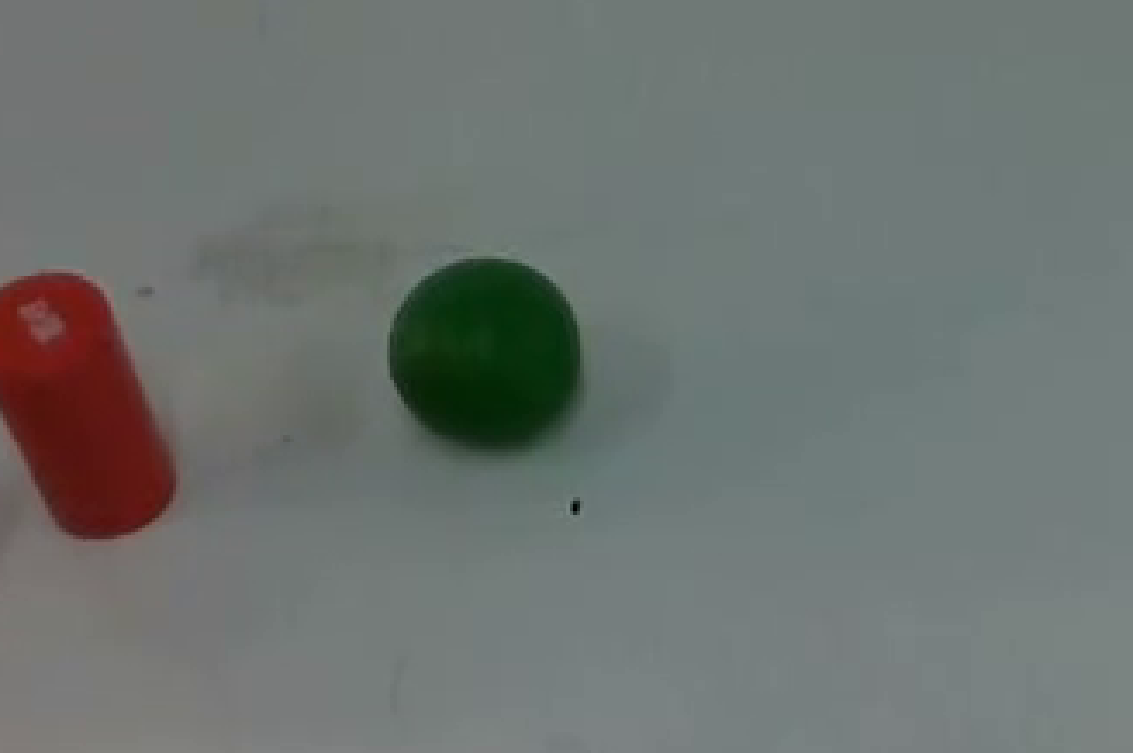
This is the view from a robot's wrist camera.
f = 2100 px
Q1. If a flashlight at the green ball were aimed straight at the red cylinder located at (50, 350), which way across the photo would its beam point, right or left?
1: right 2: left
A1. 2

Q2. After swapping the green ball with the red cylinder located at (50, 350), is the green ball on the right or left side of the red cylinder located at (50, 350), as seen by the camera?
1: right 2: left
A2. 2

